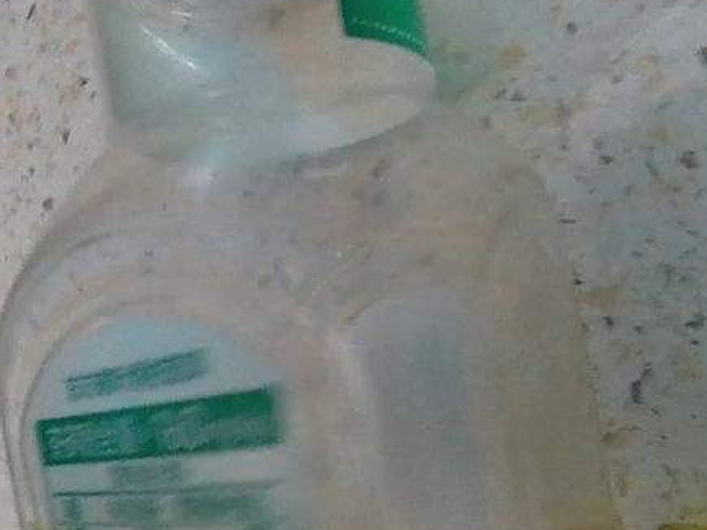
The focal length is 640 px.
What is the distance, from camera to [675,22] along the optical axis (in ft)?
0.277

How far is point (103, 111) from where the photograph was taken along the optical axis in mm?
129

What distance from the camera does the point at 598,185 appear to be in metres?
0.091

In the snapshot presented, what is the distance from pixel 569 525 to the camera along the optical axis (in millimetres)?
91

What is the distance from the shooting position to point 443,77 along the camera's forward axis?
0.324ft

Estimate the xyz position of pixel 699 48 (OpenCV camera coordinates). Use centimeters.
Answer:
(4.5, -2.8, 8.4)

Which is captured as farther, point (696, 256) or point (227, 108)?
point (227, 108)

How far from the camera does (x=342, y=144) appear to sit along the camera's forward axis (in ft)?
0.346

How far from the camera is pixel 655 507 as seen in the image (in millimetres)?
92

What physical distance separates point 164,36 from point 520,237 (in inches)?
2.84

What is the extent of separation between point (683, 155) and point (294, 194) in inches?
2.28

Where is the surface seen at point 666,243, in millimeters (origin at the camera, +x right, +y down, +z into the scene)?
(43, -3, 88)

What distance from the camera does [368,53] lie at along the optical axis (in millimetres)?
102

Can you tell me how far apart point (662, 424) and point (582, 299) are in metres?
0.022

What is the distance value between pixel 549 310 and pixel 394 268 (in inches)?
0.94

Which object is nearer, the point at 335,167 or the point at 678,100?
the point at 678,100
